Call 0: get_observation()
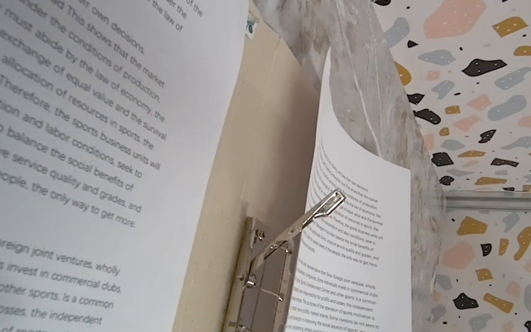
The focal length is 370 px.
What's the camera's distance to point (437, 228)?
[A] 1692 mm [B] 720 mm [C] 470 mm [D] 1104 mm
B
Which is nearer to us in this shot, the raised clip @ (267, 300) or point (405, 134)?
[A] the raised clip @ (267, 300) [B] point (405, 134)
A
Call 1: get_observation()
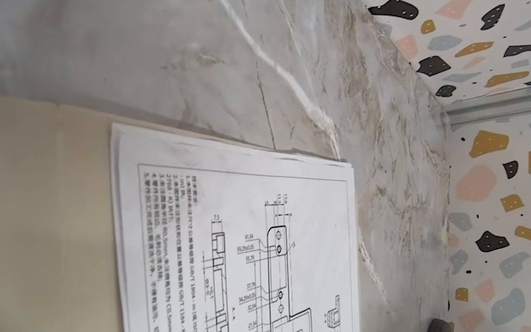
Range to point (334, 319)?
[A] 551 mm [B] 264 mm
B
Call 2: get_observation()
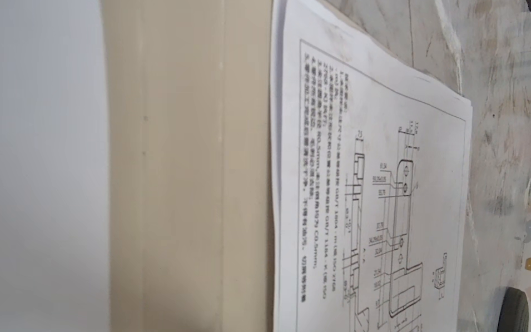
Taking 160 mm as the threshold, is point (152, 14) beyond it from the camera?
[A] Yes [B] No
B
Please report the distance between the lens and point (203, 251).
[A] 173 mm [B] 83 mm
B
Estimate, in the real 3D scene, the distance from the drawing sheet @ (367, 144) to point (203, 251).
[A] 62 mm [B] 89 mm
B
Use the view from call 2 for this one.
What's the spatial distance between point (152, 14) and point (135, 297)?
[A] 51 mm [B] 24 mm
A
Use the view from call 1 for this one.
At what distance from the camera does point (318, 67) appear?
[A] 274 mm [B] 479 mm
A
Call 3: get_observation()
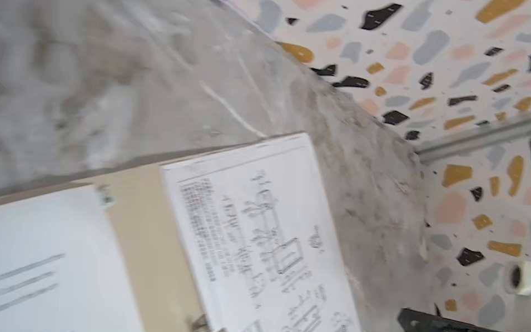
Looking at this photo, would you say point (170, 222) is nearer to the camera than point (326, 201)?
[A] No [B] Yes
B
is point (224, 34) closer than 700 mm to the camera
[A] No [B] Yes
B
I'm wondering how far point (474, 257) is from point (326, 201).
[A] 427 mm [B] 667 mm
A
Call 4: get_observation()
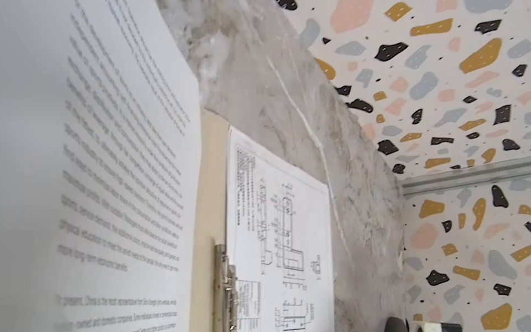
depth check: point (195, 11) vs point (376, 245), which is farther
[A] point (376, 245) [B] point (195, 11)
A
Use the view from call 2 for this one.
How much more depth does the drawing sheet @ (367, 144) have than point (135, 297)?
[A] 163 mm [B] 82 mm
B
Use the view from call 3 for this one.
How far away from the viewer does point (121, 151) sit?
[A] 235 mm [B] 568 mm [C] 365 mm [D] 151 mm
A
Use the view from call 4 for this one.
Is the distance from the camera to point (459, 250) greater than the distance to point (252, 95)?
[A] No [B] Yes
B
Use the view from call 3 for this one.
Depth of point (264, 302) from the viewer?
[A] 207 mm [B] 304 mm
B
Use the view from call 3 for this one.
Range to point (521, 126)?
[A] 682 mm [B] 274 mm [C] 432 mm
A
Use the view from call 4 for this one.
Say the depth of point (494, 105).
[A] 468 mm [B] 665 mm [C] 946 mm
B
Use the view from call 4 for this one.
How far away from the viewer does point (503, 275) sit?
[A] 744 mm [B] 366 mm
A
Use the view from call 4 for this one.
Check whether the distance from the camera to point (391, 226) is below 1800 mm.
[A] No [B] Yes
B
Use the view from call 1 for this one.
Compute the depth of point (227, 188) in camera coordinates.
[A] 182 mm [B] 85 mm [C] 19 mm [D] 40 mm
A
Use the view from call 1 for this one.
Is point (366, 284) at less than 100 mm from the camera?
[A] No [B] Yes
A
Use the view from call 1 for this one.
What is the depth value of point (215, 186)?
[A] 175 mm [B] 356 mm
A
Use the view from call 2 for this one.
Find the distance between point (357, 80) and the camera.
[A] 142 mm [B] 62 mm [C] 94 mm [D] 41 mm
A
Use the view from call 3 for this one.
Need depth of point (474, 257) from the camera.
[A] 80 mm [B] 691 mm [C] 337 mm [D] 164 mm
B
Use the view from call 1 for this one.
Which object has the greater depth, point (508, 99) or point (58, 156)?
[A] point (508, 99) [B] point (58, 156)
A
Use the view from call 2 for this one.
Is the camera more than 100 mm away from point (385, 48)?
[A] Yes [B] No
A
